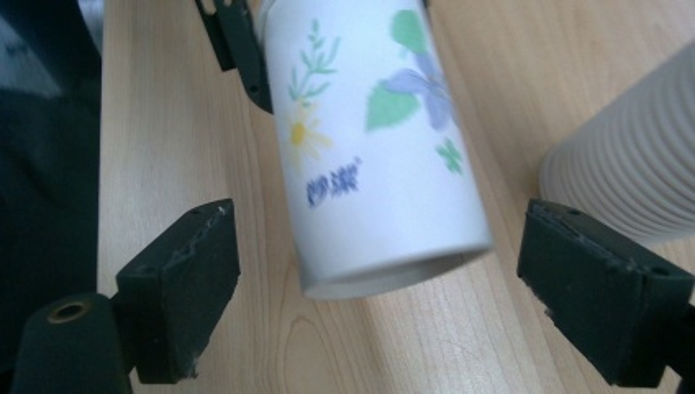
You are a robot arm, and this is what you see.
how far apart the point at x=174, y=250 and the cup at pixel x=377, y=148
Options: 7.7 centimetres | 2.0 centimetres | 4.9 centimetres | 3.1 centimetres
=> 4.9 centimetres
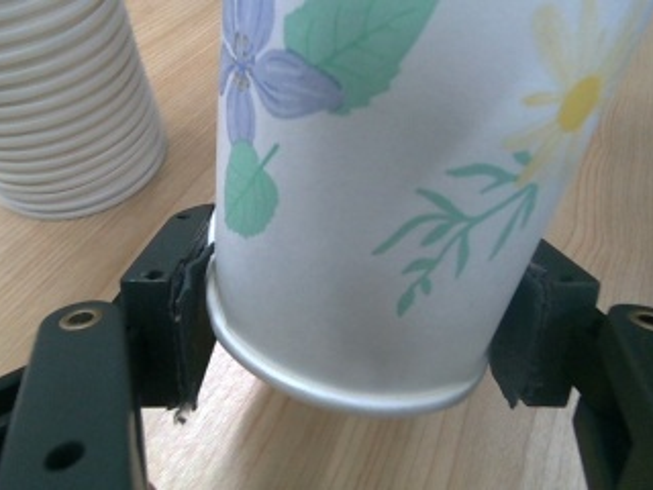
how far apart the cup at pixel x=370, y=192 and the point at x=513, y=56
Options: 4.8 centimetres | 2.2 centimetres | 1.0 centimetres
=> 2.2 centimetres
